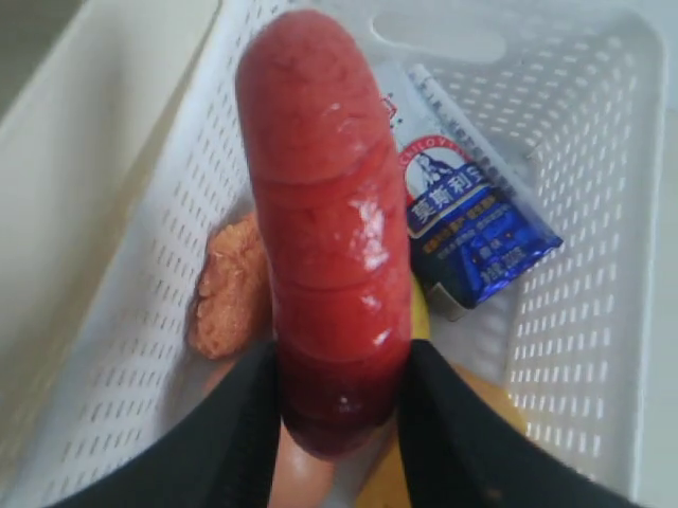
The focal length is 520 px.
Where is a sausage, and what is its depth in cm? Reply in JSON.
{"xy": [329, 234], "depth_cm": 8.4}
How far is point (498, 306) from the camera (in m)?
0.227
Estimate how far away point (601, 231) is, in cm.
17.2
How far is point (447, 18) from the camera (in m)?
0.200
